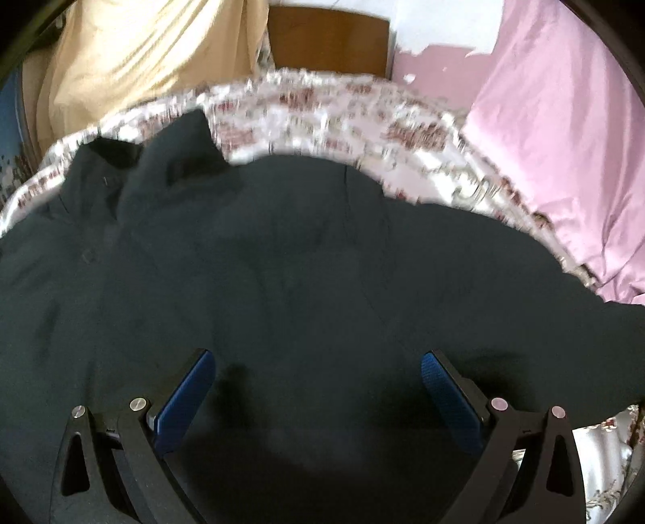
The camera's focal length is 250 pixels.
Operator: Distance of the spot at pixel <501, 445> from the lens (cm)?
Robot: 4.2cm
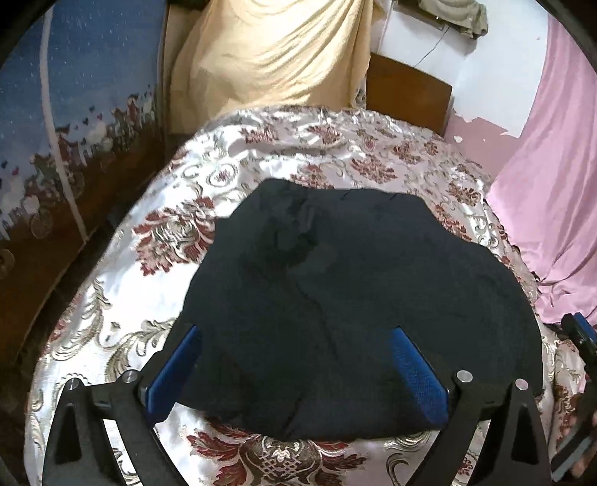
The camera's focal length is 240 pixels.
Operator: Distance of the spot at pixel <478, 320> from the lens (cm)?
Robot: 18.5cm
